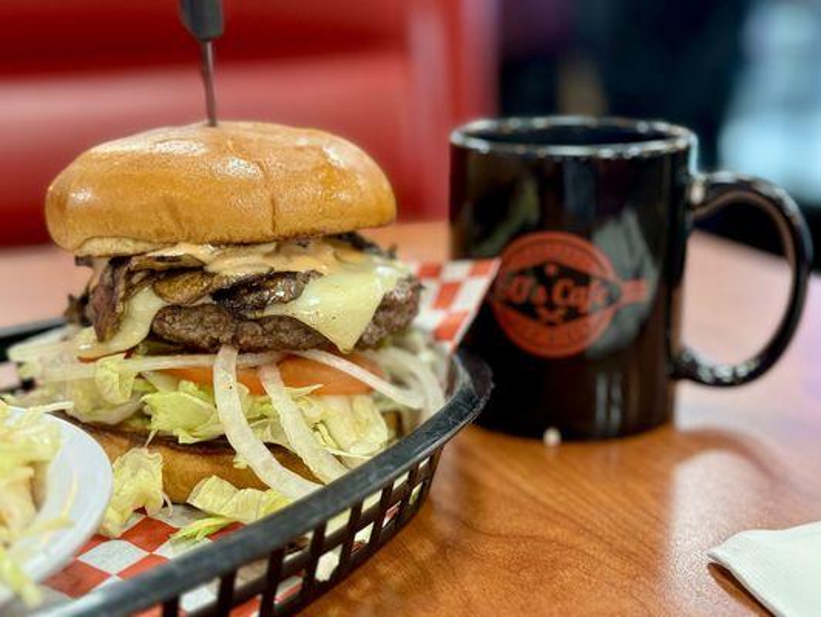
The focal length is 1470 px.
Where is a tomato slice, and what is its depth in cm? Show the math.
Pixel: (292, 375)
Edge pixels: (164, 372), (378, 374)
Size in the image = √((378 − 164)² + (374 − 372)²) = 214 px
Real size ≈ 6.5 cm
Depth = focal length × real size ÷ size in the image = 1470 × 6.5 ÷ 214 = 44.6 cm
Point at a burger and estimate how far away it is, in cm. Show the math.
Pixel: (235, 307)
Edge pixels: (59, 178), (402, 431)
Size in the image = √((402 − 59)² + (431 − 178)²) = 426 px
Real size ≈ 12.6 cm
Depth = focal length × real size ÷ size in the image = 1470 × 12.6 ÷ 426 = 43.5 cm
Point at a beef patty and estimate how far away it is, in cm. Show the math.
Pixel: (230, 304)
Edge pixels: (73, 301), (415, 310)
Size in the image = √((415 − 73)² + (310 − 301)²) = 342 px
Real size ≈ 10.2 cm
Depth = focal length × real size ÷ size in the image = 1470 × 10.2 ÷ 342 = 43.8 cm
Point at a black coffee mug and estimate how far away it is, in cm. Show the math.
Pixel: (596, 269)
Edge pixels: (556, 118), (639, 429)
Size in the image = √((639 − 556)² + (429 − 118)²) = 322 px
Real size ≈ 10.3 cm
Depth = focal length × real size ÷ size in the image = 1470 × 10.3 ÷ 322 = 47.0 cm
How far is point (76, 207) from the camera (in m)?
0.43
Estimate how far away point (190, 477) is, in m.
0.43
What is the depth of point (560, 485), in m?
0.45
